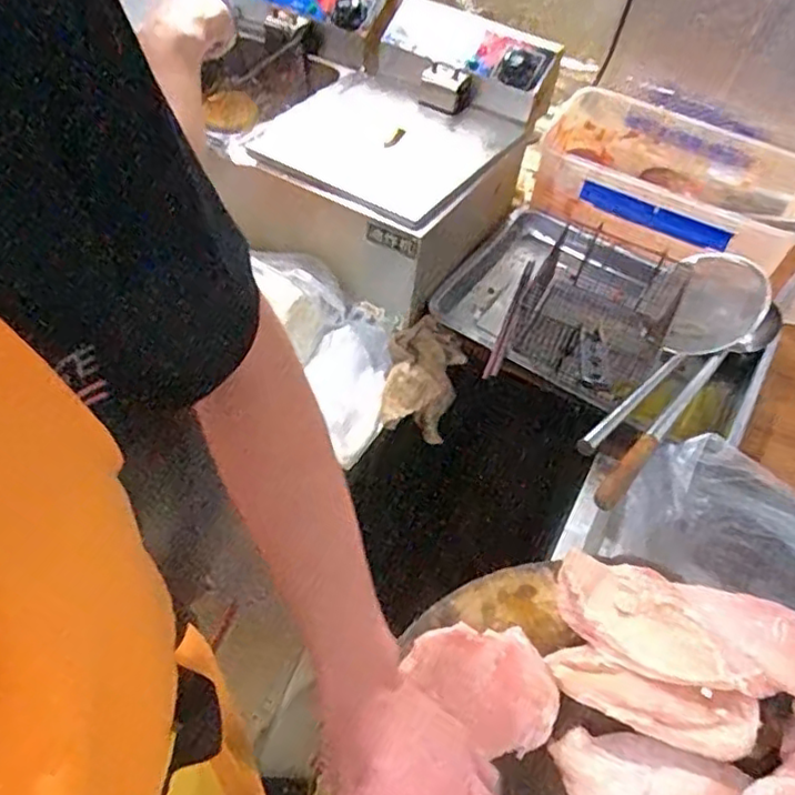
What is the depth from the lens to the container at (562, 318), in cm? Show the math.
Opposite edges: (460, 265), (659, 365)
True size across the view ≈ 32.2 cm
Size in pixels = √((659 − 460)² + (365 − 265)²) = 223 px
Focal length ≈ 690 px
Depth = focal length × true size / size in pixels = 690 × 32.2 / 223 = 99.6 cm
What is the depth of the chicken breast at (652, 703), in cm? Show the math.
Opposite edges: (544, 659), (760, 727)
True size across the view ≈ 18.7 cm
Size in pixels = √((760 − 544)² + (727 − 659)²) = 226 px
Depth = focal length × true size / size in pixels = 690 × 18.7 / 226 = 57.1 cm
